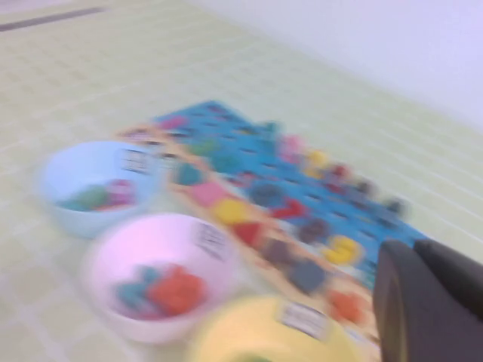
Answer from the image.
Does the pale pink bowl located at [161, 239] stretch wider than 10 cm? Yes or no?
yes
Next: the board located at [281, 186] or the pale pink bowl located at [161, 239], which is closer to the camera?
pale pink bowl
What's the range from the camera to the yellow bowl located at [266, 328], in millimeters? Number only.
372
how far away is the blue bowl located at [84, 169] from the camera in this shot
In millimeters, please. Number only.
509
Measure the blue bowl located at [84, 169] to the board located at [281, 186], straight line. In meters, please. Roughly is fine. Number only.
0.23
